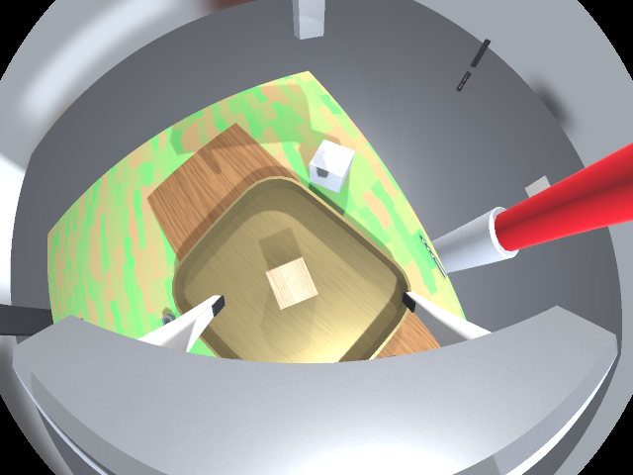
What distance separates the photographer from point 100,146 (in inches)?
48.97

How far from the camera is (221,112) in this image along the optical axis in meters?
0.344

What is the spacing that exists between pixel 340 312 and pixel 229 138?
1.051 ft

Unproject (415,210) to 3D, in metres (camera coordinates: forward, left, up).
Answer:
(1.098, -0.537, 0.147)

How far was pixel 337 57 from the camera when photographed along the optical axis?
1.456 metres

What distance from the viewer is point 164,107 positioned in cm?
131.5

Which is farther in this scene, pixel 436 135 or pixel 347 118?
pixel 436 135

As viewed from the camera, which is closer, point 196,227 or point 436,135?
point 196,227

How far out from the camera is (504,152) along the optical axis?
49.52 inches

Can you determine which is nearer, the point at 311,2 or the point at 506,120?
the point at 311,2

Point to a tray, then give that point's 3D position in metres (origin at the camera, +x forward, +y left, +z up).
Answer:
(272, 240), at (0.279, 0.057, -0.004)

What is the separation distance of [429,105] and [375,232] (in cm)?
165.6

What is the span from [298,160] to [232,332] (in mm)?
257

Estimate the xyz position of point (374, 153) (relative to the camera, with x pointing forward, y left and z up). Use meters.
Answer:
(0.321, -0.091, 0.132)

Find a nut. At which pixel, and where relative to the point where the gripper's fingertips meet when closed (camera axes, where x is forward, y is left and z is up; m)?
(166, 319), offset (0.127, 0.212, -0.080)

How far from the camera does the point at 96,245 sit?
275 mm

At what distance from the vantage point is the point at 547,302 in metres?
0.952

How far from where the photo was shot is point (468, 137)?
1.266m

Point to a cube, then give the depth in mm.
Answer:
[291,283], 224 mm

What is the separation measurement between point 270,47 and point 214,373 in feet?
7.817
